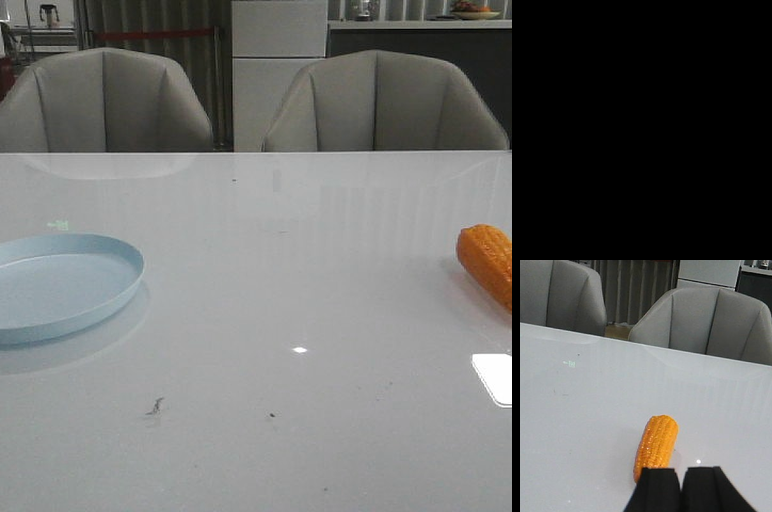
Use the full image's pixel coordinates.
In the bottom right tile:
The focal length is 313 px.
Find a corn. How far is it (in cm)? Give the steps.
Pixel: (656, 446)
Edges: (638, 444), (672, 455)
Size in pixels = √((672 − 638)² + (455 − 444)²) = 36 px
Physical size ≈ 4.4 cm
Depth = focal length × physical size ÷ size in pixels = 313 × 4.4 ÷ 36 = 38.3 cm
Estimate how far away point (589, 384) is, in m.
0.604
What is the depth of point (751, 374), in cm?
79.5
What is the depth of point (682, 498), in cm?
9.7
